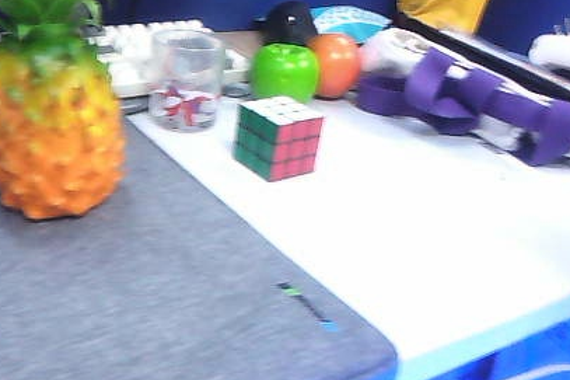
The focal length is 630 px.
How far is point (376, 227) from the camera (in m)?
0.508
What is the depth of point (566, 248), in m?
0.503
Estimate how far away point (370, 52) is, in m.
0.760
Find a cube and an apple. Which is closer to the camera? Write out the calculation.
Cube: at (279, 131), depth ≈ 54.6 cm
Apple: at (285, 68), depth ≈ 69.6 cm
Depths: 54.6 < 69.6
Closer: cube
